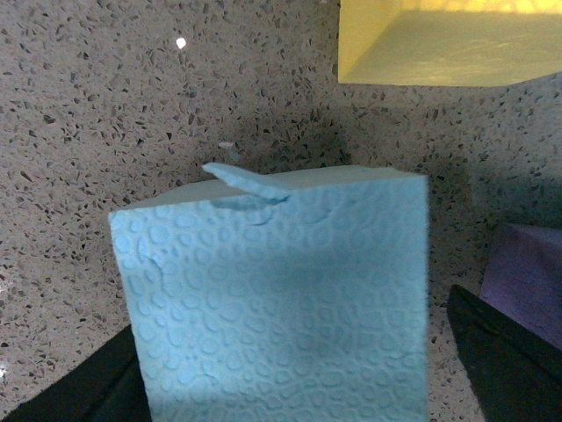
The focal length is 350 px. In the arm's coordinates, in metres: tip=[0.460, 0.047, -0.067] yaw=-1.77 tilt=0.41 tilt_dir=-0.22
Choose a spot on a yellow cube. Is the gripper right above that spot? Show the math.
Yellow cube: at (450, 43)
Where the gripper would land: (308, 293)
Error right in the image ~ 0.023 m
Error up in the image ~ 0.059 m
Image right, in the arm's axes = (cos(yaw), sin(yaw)) = (cos(-1.77), sin(-1.77)) = (-0.198, -0.980)
Image up, in the arm's axes = (-sin(yaw), cos(yaw)) = (0.980, -0.198)
Move = error right * image right + error up * image up = 0.023 * (-0.198, -0.980) + 0.059 * (0.980, -0.198) = (0.053, -0.034) m
Goal = tip + move = (0.460, 0.047) + (0.053, -0.034) = (0.513, 0.013) m
Length of the move = sqrt(0.053**2 + (-0.034)**2) = 0.063 m
Lined up (within 0.02 m)? 0.063 >= 0.02, so no
